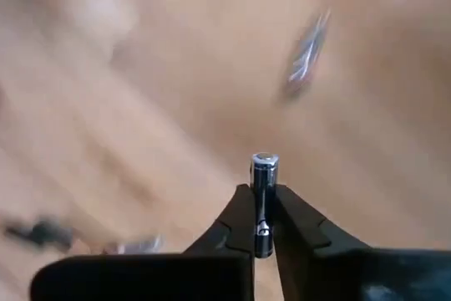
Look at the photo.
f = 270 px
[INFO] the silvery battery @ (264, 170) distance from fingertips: 2.1 centimetres
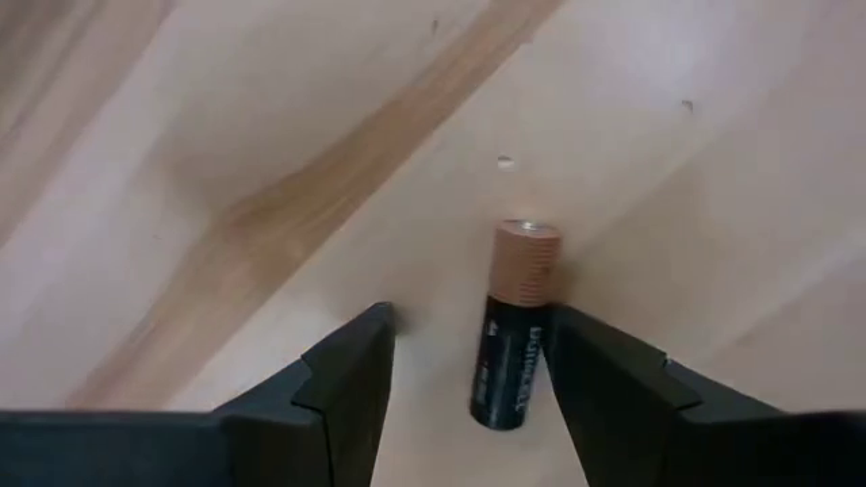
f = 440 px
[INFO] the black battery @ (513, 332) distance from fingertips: 1.5 centimetres
